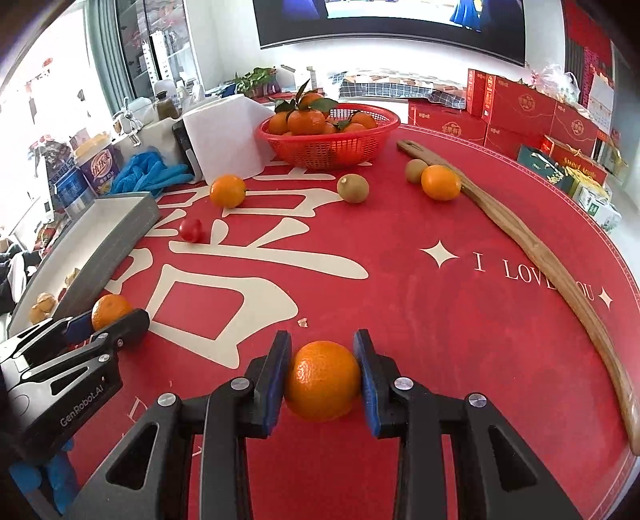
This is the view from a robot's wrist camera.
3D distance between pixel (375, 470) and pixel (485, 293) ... 12.6 centimeters
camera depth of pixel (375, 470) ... 8.5 centimeters
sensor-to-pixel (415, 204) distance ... 20.4 centimeters
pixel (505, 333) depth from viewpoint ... 11.8 centimeters
